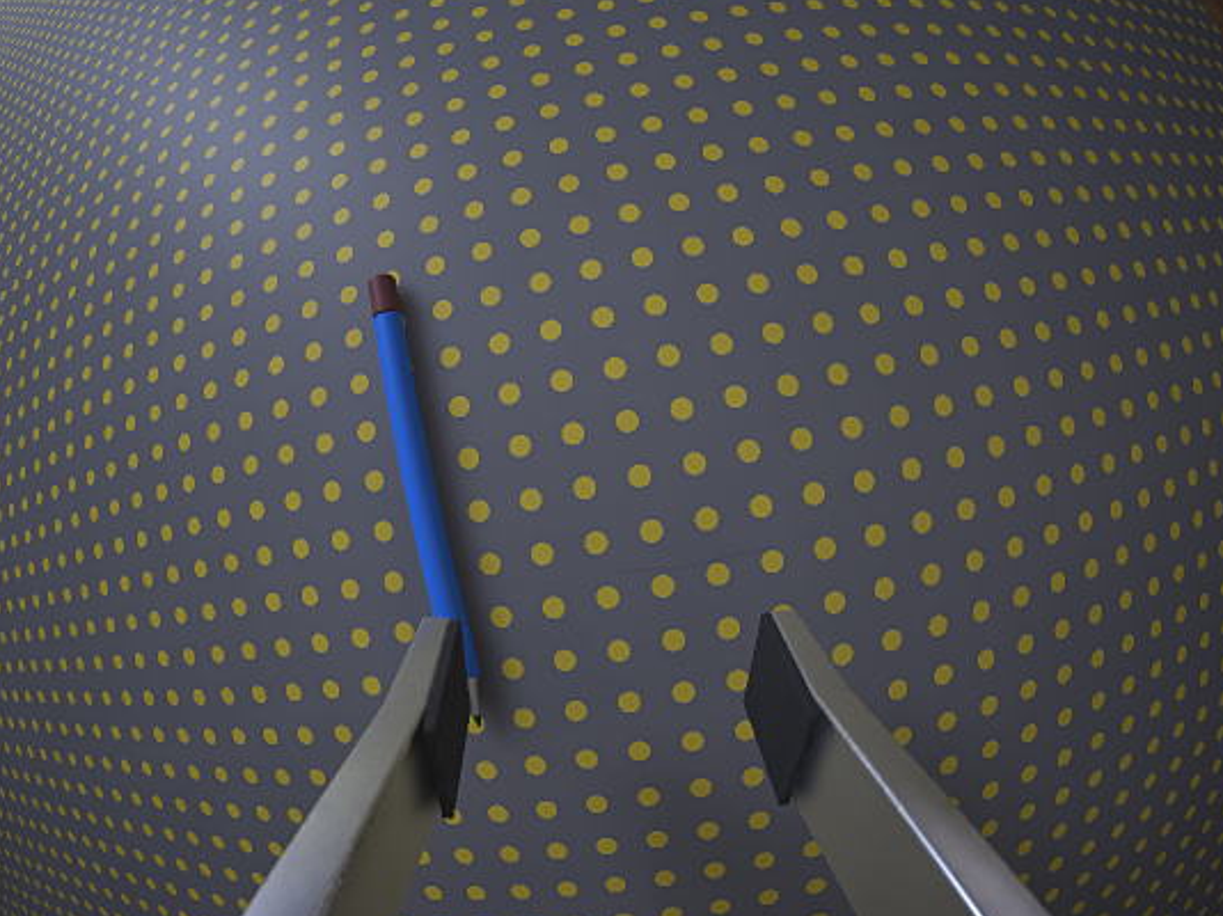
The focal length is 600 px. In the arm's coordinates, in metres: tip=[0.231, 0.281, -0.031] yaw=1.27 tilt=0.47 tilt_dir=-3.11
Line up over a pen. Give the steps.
Pen: pixel (417, 470)
Spot straight below the gripper: (621, 634)
Offset right in the image: about -0.051 m
Offset up in the image: about 0.042 m
Image right, in the arm's axes = (cos(yaw), sin(yaw)) = (cos(1.27), sin(1.27)) = (0.296, 0.955)
Image up, in the arm's axes = (-sin(yaw), cos(yaw)) = (-0.955, 0.296)
Move = offset right * image right + offset up * image up = -0.051 * (0.296, 0.955) + 0.042 * (-0.955, 0.296) = (-0.055, -0.036) m
Goal = tip + move = (0.231, 0.281) + (-0.055, -0.036) = (0.176, 0.245) m
Length of the move = sqrt((-0.055)^2 + (-0.036)^2) = 0.066 m
Lined up to begin with (within 0.02 m)? 0.066 >= 0.02, so no
